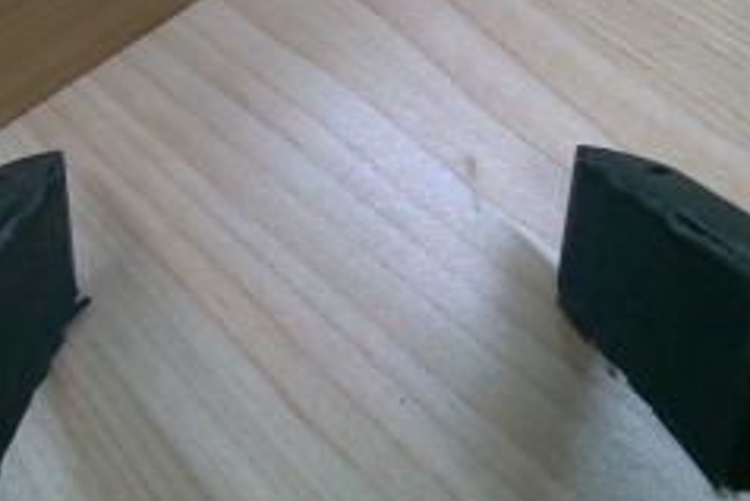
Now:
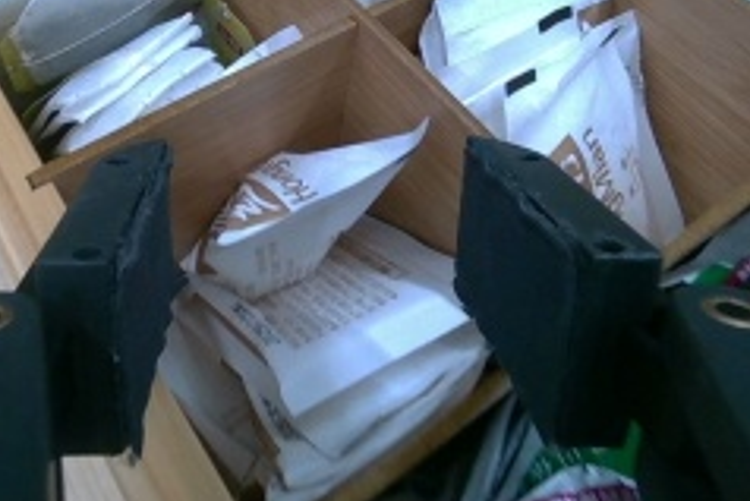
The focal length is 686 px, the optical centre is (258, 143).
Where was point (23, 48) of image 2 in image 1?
out of view
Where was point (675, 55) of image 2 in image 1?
out of view
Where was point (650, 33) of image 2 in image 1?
out of view
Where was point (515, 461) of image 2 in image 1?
out of view
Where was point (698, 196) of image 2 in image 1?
out of view
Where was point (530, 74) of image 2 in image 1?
out of view
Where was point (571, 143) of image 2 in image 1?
out of view
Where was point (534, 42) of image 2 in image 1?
out of view
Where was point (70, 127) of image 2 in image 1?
out of view
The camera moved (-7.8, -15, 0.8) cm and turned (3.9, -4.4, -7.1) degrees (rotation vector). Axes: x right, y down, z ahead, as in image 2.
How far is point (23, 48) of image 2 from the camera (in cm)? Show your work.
Match in image 1: out of view, so can't triangulate
Depth by eye ≈ 16.2 cm
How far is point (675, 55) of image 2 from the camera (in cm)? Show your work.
Match in image 1: out of view, so can't triangulate
Depth by eye ≈ 15.8 cm
